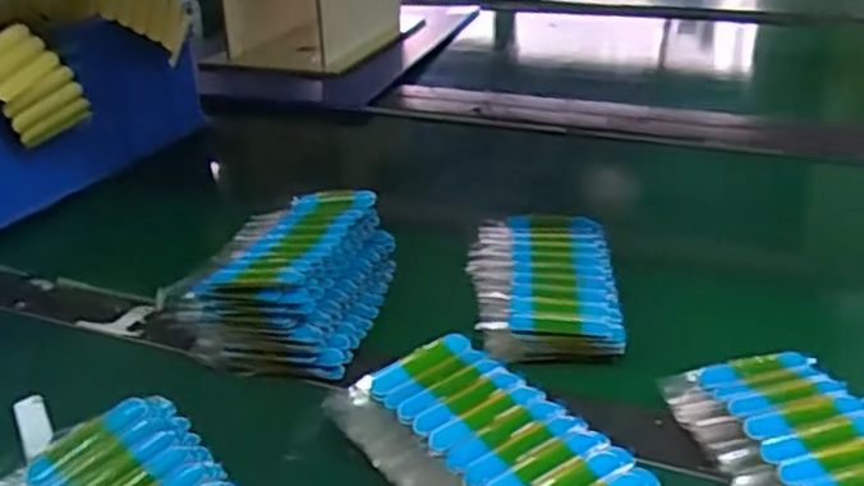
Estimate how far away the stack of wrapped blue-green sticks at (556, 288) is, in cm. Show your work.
Opposite edges: (473, 288), (617, 289)
Actual size ≈ 9.8 cm
Size in pixels = sqrt((617 - 473)^2 + (289 - 288)^2) = 144 px
Focal length ≈ 840 px
Distance = focal length * actual size / size in pixels = 840 * 9.8 / 144 = 57.2 cm
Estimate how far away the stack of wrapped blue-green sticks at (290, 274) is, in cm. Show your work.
Opposite edges: (156, 295), (387, 293)
Actual size ≈ 15.5 cm
Size in pixels = sqrt((387 - 156)^2 + (295 - 293)^2) = 231 px
Distance = focal length * actual size / size in pixels = 840 * 15.5 / 231 = 56.4 cm
